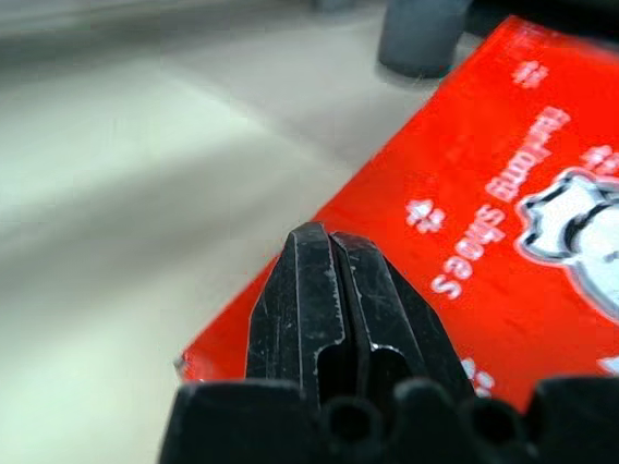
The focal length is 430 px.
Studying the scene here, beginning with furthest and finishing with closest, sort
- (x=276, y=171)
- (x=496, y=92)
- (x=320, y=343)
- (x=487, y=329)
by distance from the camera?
(x=276, y=171) > (x=496, y=92) > (x=487, y=329) > (x=320, y=343)

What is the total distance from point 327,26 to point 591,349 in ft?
1.161

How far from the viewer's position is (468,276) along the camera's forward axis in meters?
0.128

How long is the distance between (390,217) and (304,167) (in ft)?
0.407

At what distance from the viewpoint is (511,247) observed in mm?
133

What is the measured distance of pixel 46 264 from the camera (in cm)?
19.2

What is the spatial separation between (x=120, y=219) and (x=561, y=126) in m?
0.196

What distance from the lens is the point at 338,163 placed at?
0.847ft

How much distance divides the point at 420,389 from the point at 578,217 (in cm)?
10.3

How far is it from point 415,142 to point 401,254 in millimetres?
48

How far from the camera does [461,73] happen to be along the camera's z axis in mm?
170

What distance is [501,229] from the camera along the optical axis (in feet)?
0.446

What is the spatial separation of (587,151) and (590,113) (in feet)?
0.060

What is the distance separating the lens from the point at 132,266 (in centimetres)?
19.5

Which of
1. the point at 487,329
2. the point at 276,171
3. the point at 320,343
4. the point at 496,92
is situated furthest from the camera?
the point at 276,171

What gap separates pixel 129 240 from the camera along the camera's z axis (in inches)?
8.06

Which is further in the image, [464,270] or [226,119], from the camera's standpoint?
[226,119]

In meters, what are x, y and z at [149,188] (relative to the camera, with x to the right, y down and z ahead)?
(-0.086, -0.023, 0.229)

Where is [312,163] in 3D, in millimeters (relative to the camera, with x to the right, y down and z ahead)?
(2, -41, 256)

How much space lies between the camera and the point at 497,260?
5.13 inches

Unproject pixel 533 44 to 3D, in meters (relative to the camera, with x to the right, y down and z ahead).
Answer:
(0.092, -0.077, 0.176)

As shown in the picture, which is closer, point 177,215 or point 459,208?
point 459,208

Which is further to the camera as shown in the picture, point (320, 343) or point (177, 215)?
point (177, 215)
